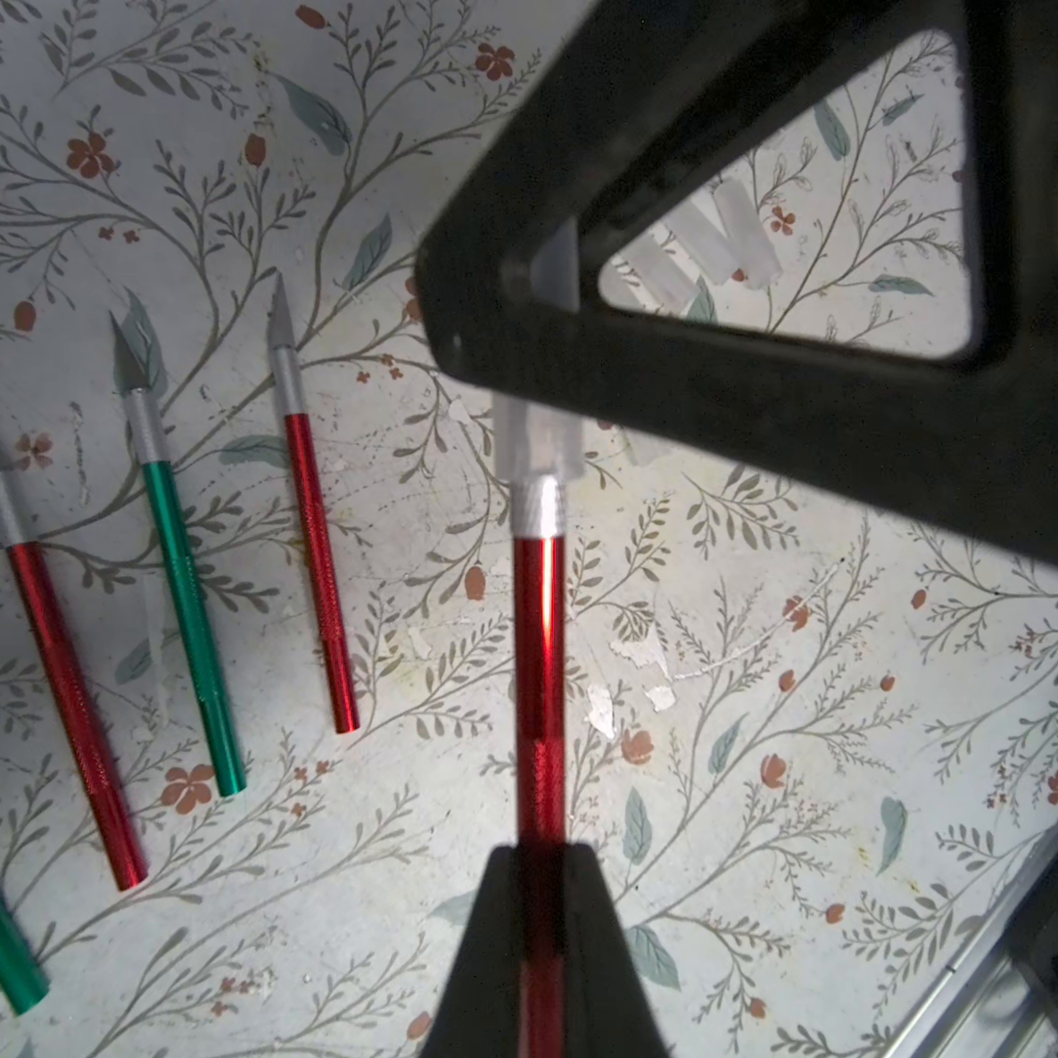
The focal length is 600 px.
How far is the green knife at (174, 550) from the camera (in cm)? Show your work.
True span ≈ 13.7 cm
Endpoints: (127, 319), (226, 796)
Apparent span = √((226 − 127)² + (796 − 319)²) = 487 px
Distance from the camera = focal length × true span ÷ apparent span = 600 × 13.7 ÷ 487 = 16.9 cm
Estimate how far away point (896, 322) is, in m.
0.26
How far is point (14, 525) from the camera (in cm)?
16.7
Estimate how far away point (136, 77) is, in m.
0.19
